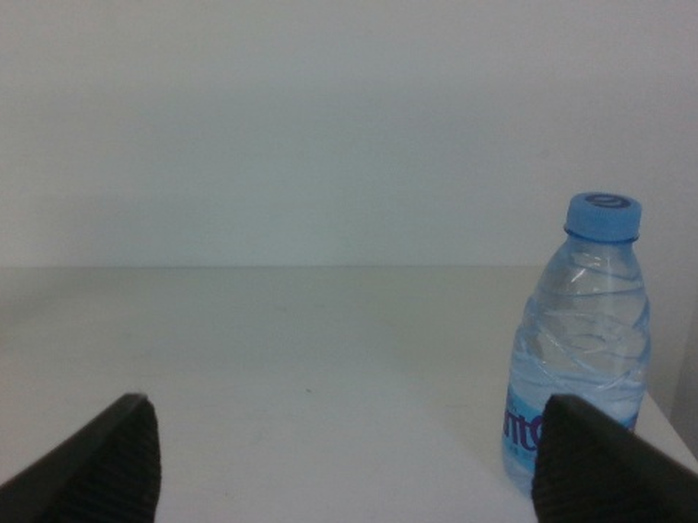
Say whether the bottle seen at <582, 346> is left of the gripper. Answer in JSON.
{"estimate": false}
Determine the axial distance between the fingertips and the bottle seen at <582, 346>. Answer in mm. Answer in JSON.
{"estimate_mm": 181}
